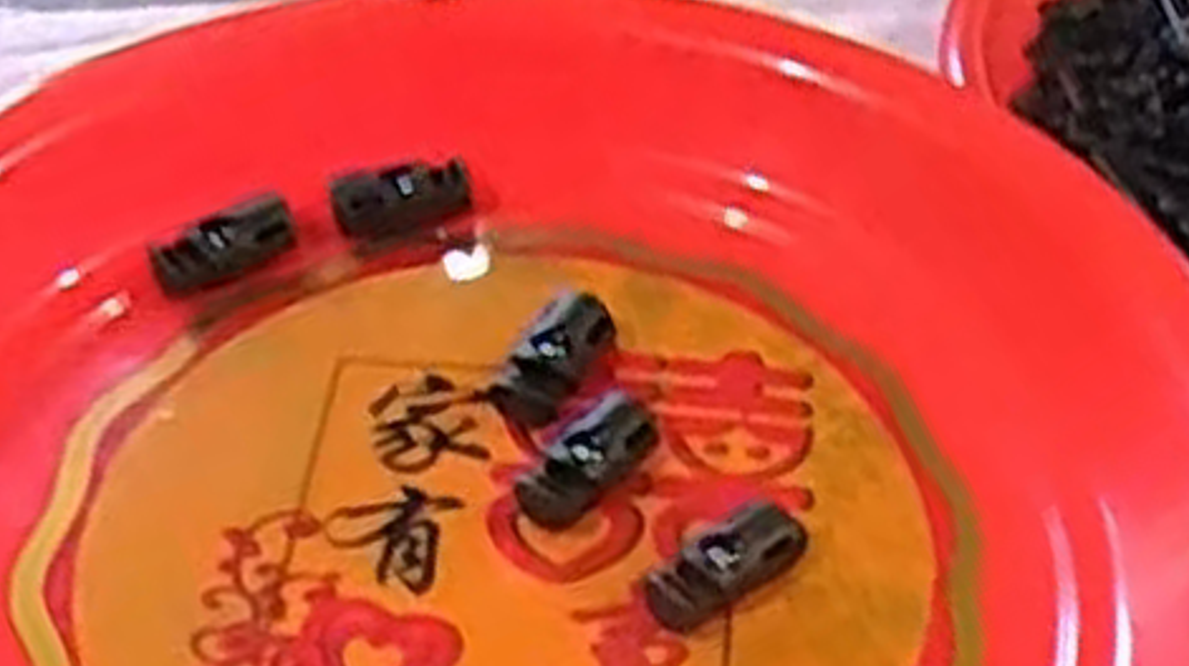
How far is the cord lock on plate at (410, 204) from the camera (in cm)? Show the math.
Edges: (331, 215), (472, 188)
Actual span ≈ 2.8 cm
Apparent span = √((472 − 331)² + (215 − 188)²) = 144 px
Focal length ≈ 1860 px
Depth = focal length × actual span / apparent span = 1860 × 2.8 / 144 = 36.2 cm
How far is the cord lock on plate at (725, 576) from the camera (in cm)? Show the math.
Edges: (650, 615), (797, 516)
Actual span ≈ 3.0 cm
Apparent span = √((797 − 650)² + (615 − 516)²) = 177 px
Depth = focal length × actual span / apparent span = 1860 × 3.0 / 177 = 31.5 cm
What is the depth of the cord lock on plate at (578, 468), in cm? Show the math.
Edges: (523, 516), (649, 406)
Actual span ≈ 2.9 cm
Apparent span = √((649 − 523)² + (516 − 406)²) = 167 px
Depth = focal length × actual span / apparent span = 1860 × 2.9 / 167 = 32.3 cm
